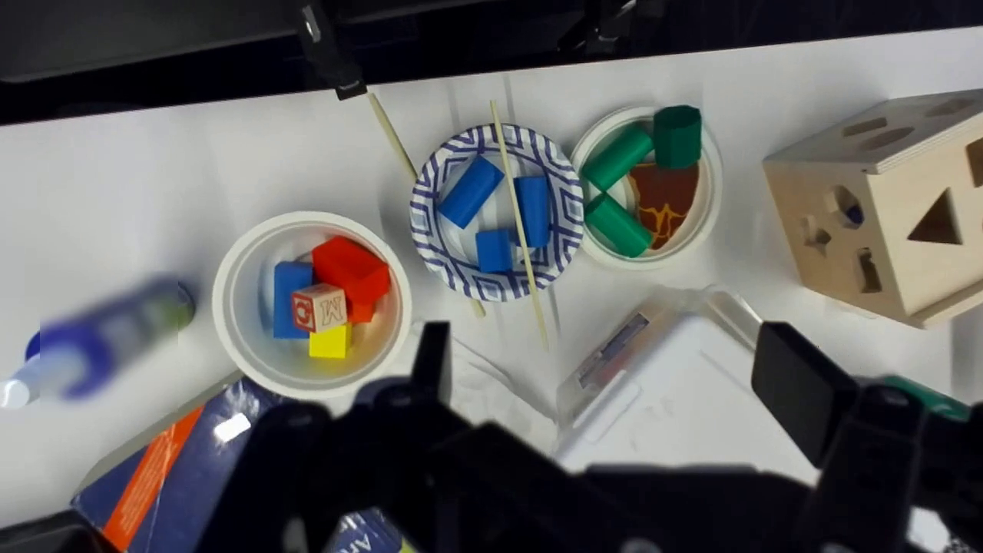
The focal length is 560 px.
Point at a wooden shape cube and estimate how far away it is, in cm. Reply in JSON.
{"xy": [837, 223], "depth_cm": 48.5}
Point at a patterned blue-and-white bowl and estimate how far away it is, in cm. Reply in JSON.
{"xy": [421, 207], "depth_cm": 47.0}
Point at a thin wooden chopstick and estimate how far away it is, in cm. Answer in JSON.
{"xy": [508, 171], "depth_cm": 47.8}
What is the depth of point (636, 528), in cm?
7.3
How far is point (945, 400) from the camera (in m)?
0.56
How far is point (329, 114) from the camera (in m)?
0.48
